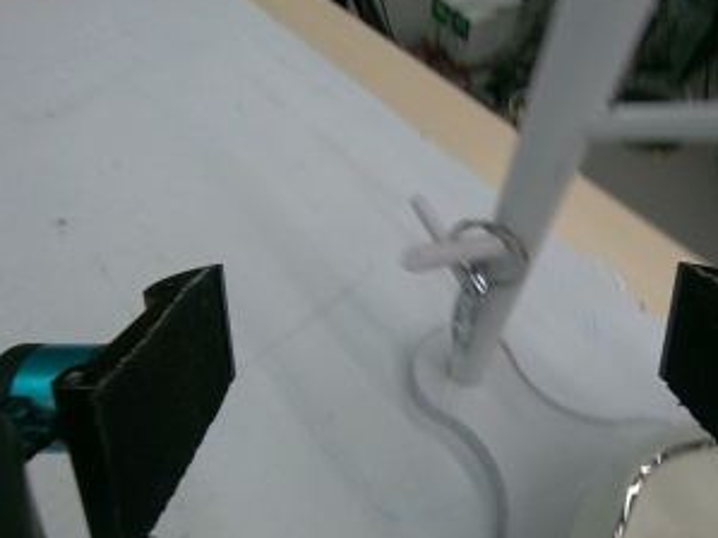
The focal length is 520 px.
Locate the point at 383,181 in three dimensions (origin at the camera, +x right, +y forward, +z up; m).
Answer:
(0.018, 0.373, 0.063)

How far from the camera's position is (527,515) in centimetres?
23.8

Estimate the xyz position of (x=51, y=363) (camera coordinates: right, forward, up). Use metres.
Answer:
(-0.043, 0.075, -0.013)

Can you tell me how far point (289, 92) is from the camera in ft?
1.407

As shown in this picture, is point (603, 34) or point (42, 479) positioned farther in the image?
point (42, 479)

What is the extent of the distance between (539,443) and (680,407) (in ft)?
0.292

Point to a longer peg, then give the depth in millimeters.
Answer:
[711,118], 111 millimeters

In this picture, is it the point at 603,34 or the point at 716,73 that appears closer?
the point at 603,34

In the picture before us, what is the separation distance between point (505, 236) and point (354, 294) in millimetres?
164

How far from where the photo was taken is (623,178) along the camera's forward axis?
4.103 feet

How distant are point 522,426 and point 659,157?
1283mm

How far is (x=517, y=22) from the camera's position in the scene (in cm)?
146.0

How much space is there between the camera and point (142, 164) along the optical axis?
38.7 centimetres

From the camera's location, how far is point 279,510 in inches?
10.08

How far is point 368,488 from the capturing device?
26.0 centimetres

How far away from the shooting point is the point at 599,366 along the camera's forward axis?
0.954 ft

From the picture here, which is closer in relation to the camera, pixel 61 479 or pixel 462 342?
pixel 462 342

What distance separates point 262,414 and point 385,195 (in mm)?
169

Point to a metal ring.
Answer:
(479,238)
